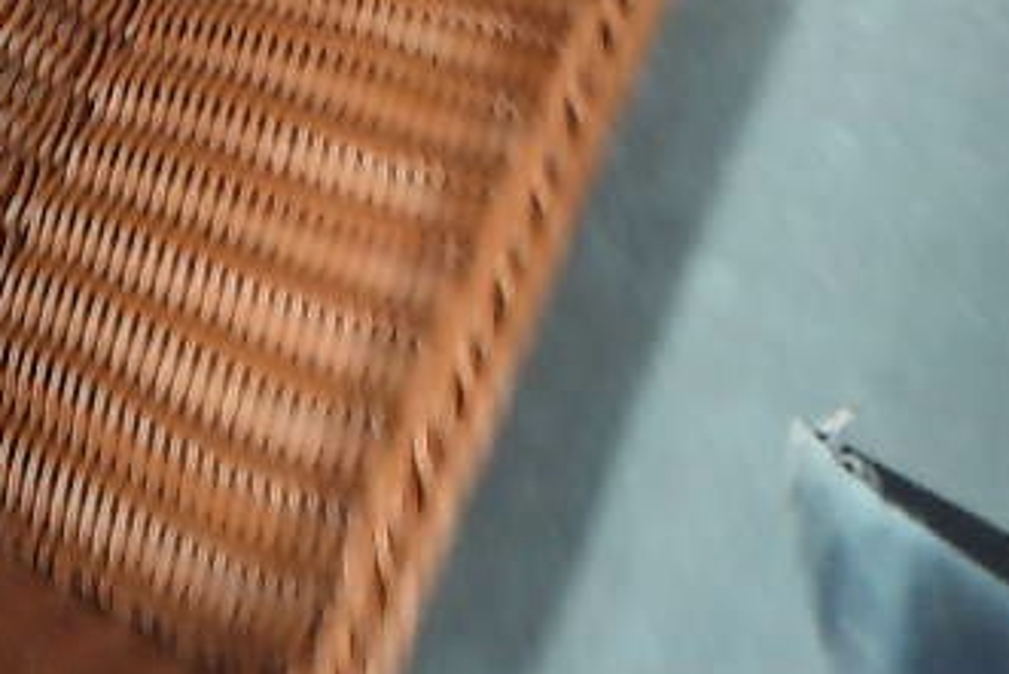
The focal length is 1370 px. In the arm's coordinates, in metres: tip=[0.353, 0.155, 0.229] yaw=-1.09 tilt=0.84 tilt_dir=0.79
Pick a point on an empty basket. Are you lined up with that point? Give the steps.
Empty basket: at (266, 166)
Going straight down, the gripper lands at: (622, 656)
Gap right in the picture ≈ -0.085 m
Gap up in the picture ≈ 0.127 m
Picture right, in the arm's axes = (cos(yaw), sin(yaw)) = (cos(-1.09), sin(-1.09)) = (0.462, -0.887)
Picture up, in the arm's axes = (-sin(yaw), cos(yaw)) = (0.887, 0.462)
Move = gap right × picture right + gap up × picture up = -0.085 × (0.462, -0.887) + 0.127 × (0.887, 0.462) = (0.073, 0.134) m
New position = tip + move = (0.353, 0.155) + (0.073, 0.134) = (0.426, 0.289) m
Length of the move = √(0.073² + 0.134²) = 0.153 m
Lined up (within 0.02 m)? 0.153 ≥ 0.02, so no
